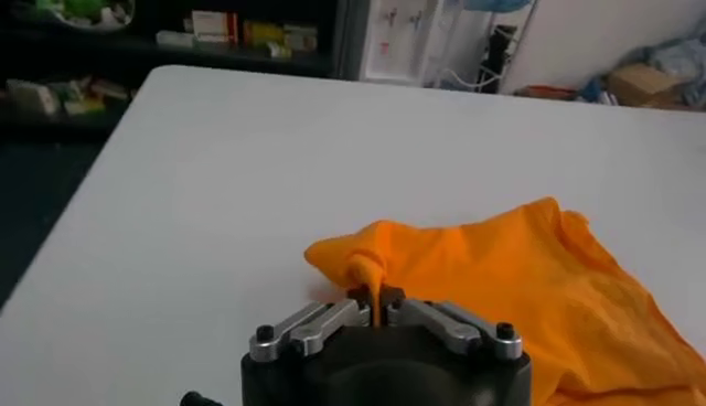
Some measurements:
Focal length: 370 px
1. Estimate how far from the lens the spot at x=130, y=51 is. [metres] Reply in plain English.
Estimated at 1.36m.
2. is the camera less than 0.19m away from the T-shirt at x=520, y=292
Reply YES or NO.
NO
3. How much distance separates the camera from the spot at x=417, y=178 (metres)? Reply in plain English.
Around 0.40m.
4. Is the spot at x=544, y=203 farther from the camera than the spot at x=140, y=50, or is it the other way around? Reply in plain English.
The more distant is the spot at x=140, y=50.
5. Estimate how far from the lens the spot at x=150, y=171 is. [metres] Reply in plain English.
About 0.34m from the camera.
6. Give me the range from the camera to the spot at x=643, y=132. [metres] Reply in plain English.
Its depth is about 0.62m.
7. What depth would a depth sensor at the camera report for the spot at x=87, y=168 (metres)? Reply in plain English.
1.58m or so.
